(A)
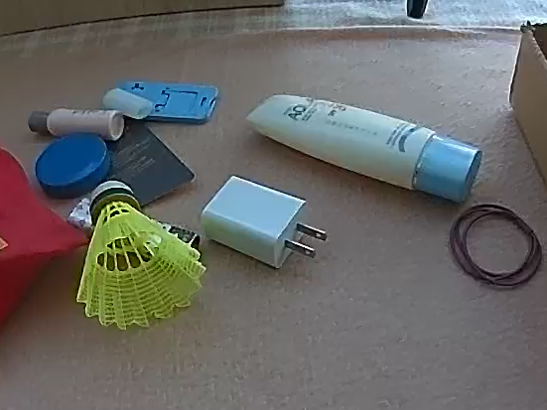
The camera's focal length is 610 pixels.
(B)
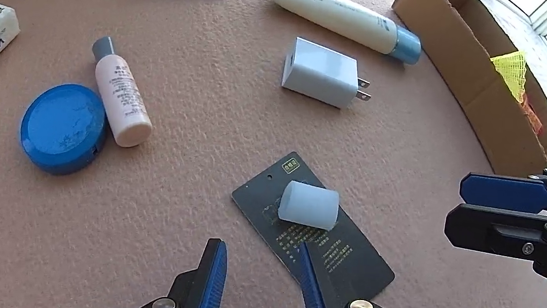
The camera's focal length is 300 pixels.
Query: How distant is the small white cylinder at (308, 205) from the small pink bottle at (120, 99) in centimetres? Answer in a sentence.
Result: From the small pink bottle at (120, 99) to the small white cylinder at (308, 205) it is 11.0 centimetres.
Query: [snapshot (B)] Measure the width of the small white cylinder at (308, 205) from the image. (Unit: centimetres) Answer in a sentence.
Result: The span of the small white cylinder at (308, 205) from edge to edge is 2.1 centimetres.
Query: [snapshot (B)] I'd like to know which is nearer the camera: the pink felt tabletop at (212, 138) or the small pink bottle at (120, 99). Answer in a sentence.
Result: Of the pink felt tabletop at (212, 138) and the small pink bottle at (120, 99), the one in front from the camera's view is the small pink bottle.
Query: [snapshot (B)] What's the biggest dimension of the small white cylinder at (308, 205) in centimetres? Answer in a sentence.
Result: Judging from the image, the small white cylinder at (308, 205) is about 3.2 centimetres long.
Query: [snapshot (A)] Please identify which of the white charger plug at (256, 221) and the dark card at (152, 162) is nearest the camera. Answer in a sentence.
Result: Depth-wise, of the white charger plug at (256, 221) and the dark card at (152, 162), the nearer is the white charger plug.
